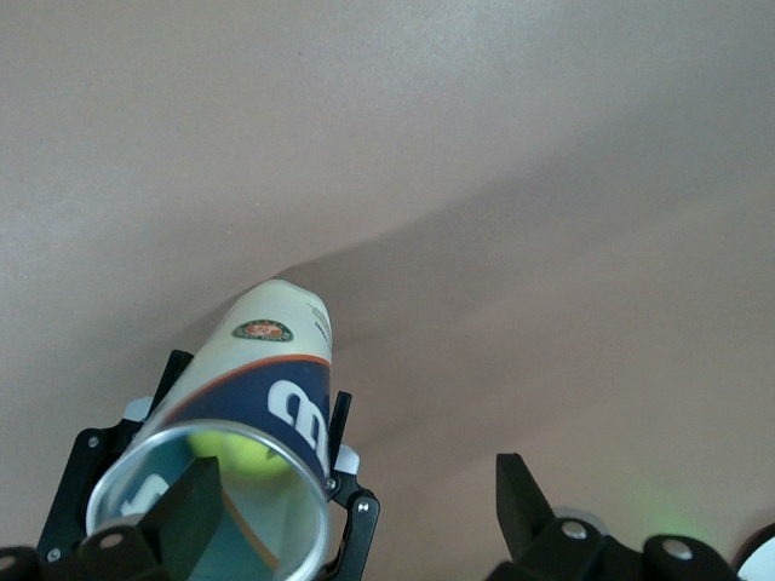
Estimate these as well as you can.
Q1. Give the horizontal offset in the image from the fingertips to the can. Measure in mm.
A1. 40 mm left

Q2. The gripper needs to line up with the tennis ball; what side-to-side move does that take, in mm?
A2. 46 mm left

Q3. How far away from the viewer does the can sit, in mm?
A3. 172 mm

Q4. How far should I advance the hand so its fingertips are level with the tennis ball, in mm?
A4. 17 mm

